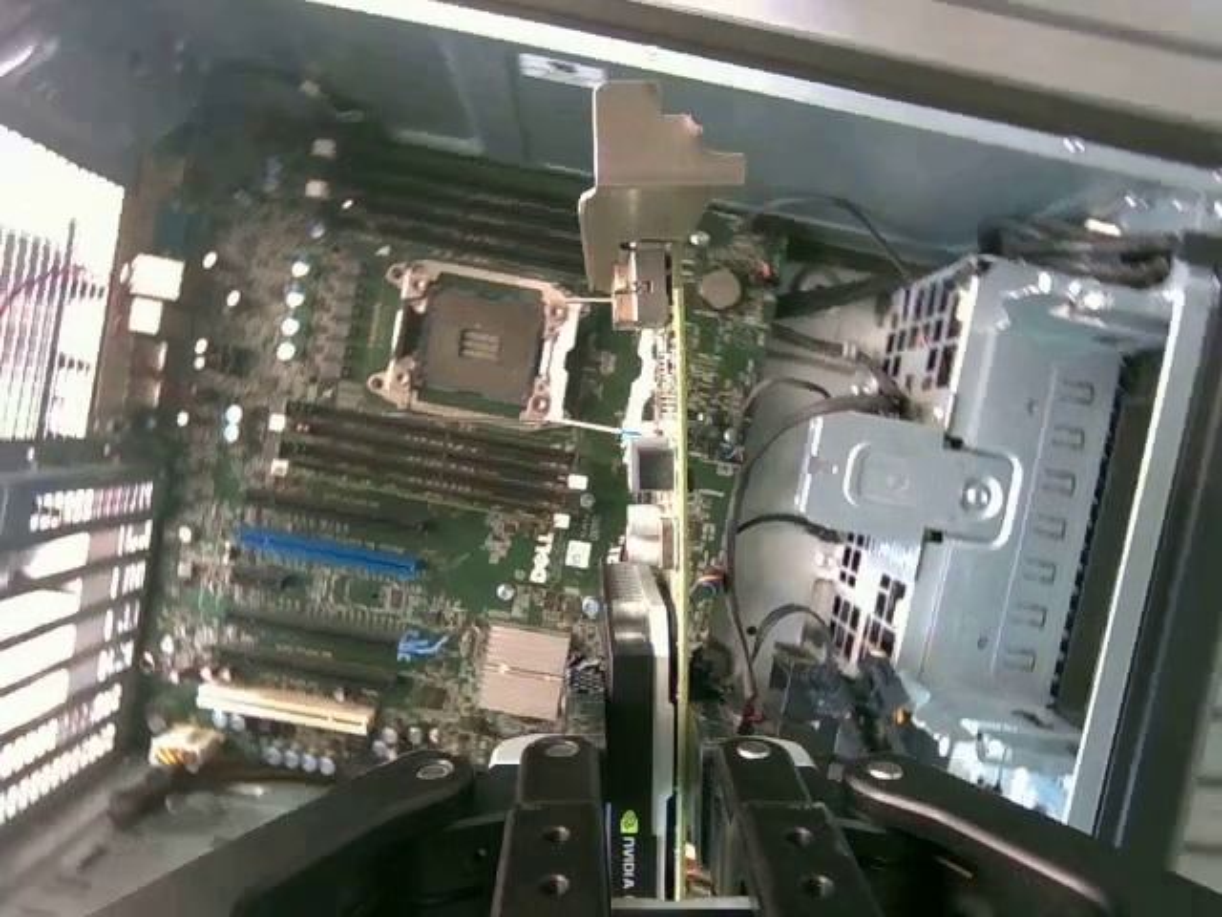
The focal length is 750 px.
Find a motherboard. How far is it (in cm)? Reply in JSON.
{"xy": [392, 411], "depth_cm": 37.8}
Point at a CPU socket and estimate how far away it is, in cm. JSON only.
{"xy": [485, 339], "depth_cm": 37.8}
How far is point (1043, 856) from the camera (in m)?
0.08
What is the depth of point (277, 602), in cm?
38.3
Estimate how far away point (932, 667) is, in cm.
31.3
